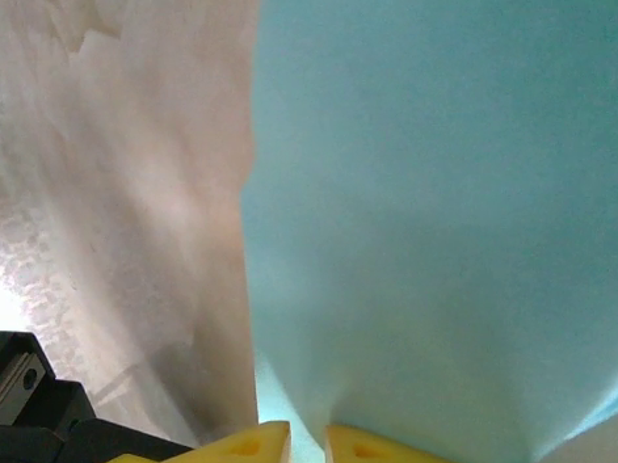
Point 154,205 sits 4.9 in from the camera.
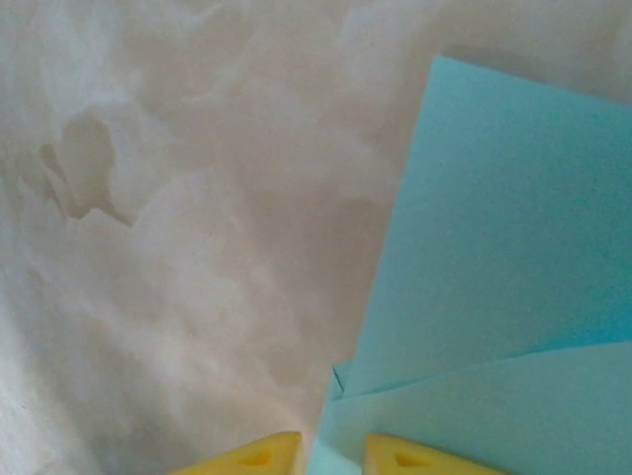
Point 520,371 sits 2.7 in from the camera.
